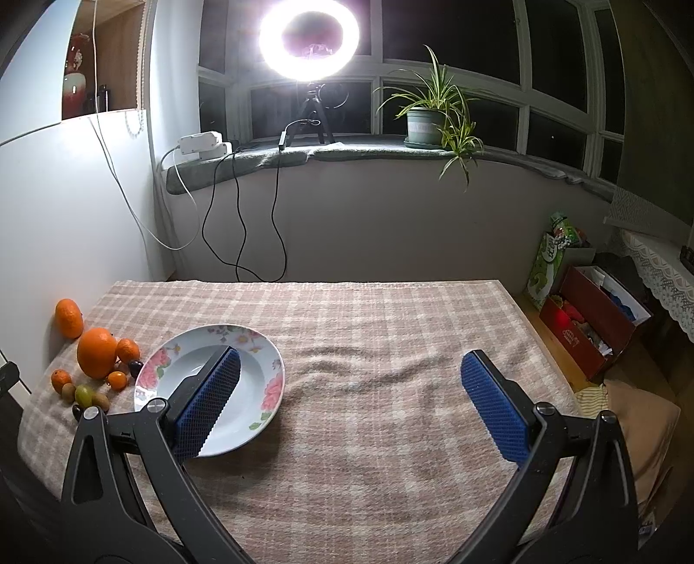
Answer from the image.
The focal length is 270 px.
Is point (276, 454) set back farther from the camera than point (332, 502)?
yes

Please determine how far apart point (272, 302) and point (268, 329) are.
about 6.2 cm

closest to cam between point (532, 119) and point (272, 302)?
point (272, 302)

the depth at point (493, 335)?
about 32.3 cm

At what distance from the camera does point (268, 329) appear?
about 34.5 cm

Tell me if point (350, 66) is nearer to the camera than 60 cm.
no

